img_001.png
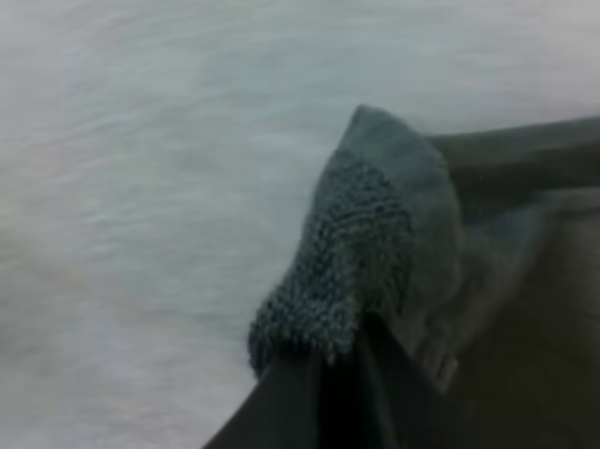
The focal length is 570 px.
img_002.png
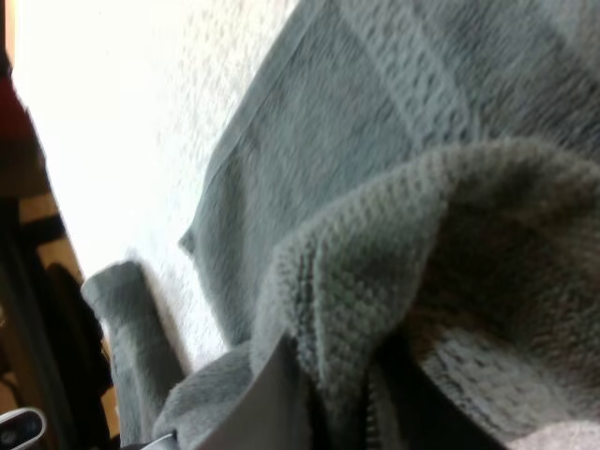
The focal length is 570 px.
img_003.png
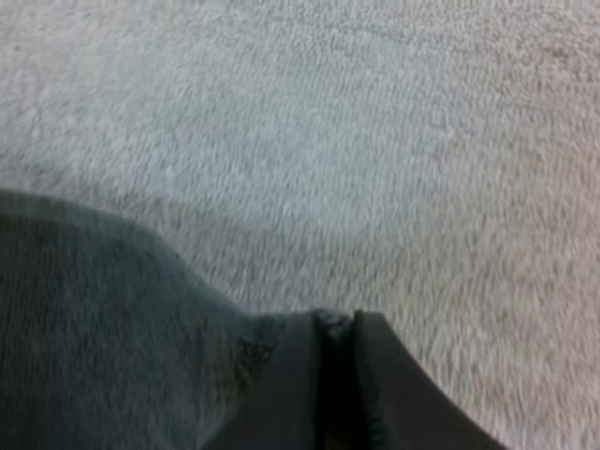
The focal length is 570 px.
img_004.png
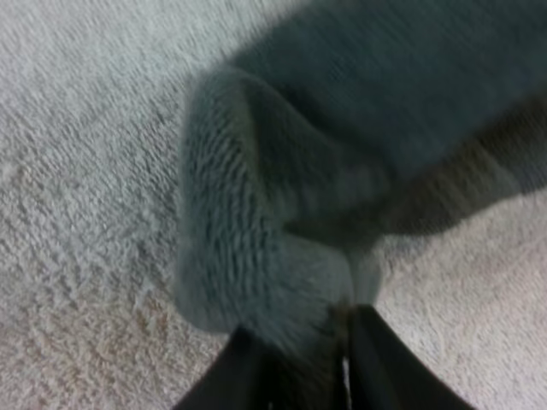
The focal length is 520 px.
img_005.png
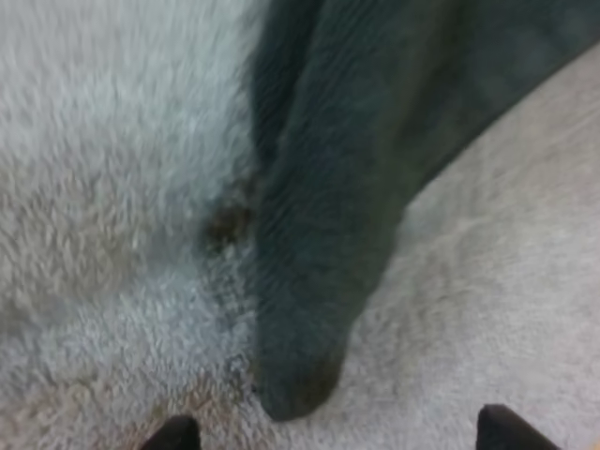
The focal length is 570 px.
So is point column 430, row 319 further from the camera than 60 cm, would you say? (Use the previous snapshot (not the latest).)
Nope
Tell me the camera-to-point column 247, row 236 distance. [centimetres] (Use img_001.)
28.0 cm
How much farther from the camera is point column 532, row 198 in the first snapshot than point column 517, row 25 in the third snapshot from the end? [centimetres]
6.3 cm
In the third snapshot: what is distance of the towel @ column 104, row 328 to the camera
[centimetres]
18.0 cm
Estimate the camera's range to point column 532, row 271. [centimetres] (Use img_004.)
24.3 cm
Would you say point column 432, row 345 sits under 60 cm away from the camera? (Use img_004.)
Yep
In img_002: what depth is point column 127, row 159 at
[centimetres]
43.9 cm
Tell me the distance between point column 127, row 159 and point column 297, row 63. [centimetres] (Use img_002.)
23.8 cm
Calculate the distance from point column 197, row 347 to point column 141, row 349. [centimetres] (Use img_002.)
6.1 cm
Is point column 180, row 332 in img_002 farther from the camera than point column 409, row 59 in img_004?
Yep
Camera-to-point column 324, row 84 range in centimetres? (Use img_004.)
13.5 cm
